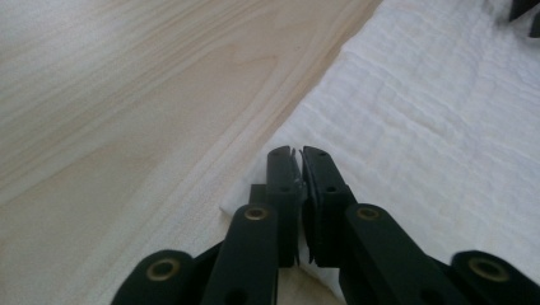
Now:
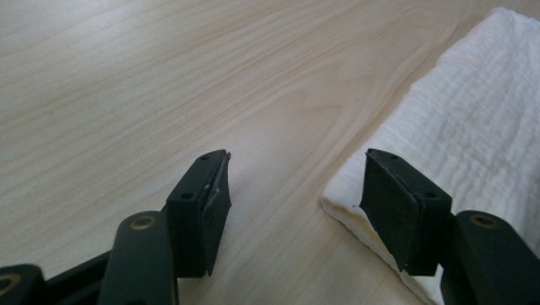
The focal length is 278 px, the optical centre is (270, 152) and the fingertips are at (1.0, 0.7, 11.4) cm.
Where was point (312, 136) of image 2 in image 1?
[244, 91]
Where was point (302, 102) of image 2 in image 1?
[232, 56]
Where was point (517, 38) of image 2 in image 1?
out of view
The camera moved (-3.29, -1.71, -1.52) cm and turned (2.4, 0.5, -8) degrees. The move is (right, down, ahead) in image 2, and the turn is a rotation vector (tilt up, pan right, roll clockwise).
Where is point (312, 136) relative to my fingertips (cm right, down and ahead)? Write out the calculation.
Match in image 1: (244, 91)
Lens distortion: small
Without the rotation = (244, 91) rotated by (-2.4, -0.5, 8) degrees = (250, 100)
Parallax in x = 250 − 312 = -62 px
Pixels from centre = 250 − 270 = -20 px
Depth = (focal length × move right − pixels from centre × move ahead) ÷ parallax = (278 × (-3.29) − (-20) × (-1.52)) ÷ (-62) = (-914.62 − 30.4) ÷ (-62) = -945.02 ÷ (-62) = 15.2 cm
Right of the camera = (x − centre x) × depth ÷ focal length = (312 − 270) × 15.2 ÷ 278 = 2.3 cm
Down from the camera = (y − centre y) × depth ÷ focal length = (136 − 152) × 15.2 ÷ 278 = -0.9 cm
From the fingertips = (right, down, depth) − fingertips = (2.3, -0.9, 15.2) − (1.0, 0.7, 11.4) = (1.3, -1.6, 3.8) cm
Between the fingers? no
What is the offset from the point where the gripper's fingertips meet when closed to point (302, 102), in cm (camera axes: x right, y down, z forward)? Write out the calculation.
Match in image 1: (232, 56)
Lens distortion: small
Without the rotation = (232, 56) rotated by (-2.4, -0.5, 8) degrees = (243, 64)
Parallax in x = 243 − 302 = -59 px
Pixels from centre = 243 − 270 = -27 px
Depth = (focal length × move right − pixels from centre × move ahead) ÷ parallax = (278 × (-3.29) − (-27) × (-1.52)) ÷ (-59) = (-914.62 − 41.04) ÷ (-59) = -955.66 ÷ (-59) = 16.2 cm
Right of the camera = (x − centre x) × depth ÷ focal length = (302 − 270) × 16.2 ÷ 278 = 1.9 cm
Down from the camera = (y − centre y) × depth ÷ focal length = (102 − 152) × 16.2 ÷ 278 = -2.9 cm
From the fingertips = (right, down, depth) − fingertips = (1.9, -2.9, 16.2) − (1.0, 0.7, 11.4) = (0.9, -3.6, 4.8) cm
Between the fingers? no
